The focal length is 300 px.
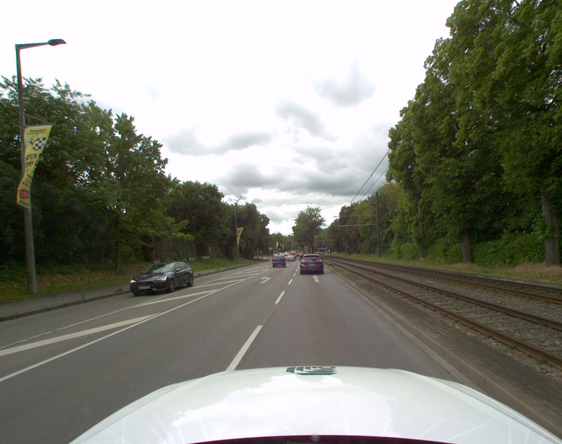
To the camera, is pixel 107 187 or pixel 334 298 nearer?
pixel 334 298

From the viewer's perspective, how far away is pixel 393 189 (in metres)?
57.7

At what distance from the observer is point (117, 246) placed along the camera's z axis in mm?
23840

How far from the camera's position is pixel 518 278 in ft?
41.7

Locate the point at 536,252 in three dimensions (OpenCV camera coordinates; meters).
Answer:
(13.39, 1.53, 14.70)

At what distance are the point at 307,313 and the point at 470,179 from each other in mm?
17694

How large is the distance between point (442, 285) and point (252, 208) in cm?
5045

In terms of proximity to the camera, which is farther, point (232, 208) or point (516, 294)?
point (232, 208)

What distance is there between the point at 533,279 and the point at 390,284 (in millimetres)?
5986

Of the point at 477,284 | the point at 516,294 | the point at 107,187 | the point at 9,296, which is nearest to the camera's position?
the point at 516,294

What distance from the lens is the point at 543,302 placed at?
7994mm

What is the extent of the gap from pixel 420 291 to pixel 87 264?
2117cm

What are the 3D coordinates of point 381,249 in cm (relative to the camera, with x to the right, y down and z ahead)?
(1822, 489, 5308)

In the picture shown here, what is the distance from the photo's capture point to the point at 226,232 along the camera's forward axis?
4807 cm

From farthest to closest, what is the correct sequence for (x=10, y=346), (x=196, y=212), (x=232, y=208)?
(x=232, y=208)
(x=196, y=212)
(x=10, y=346)

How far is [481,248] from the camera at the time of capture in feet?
64.8

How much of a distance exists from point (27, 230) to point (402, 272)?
2140 centimetres

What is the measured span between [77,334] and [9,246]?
12517 millimetres

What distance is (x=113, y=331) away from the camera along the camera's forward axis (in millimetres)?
6675

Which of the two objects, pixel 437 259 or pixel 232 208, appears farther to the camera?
pixel 232 208

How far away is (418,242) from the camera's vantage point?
29.1 metres

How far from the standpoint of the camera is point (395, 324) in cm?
616

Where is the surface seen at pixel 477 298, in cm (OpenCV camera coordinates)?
(645, 244, 921)
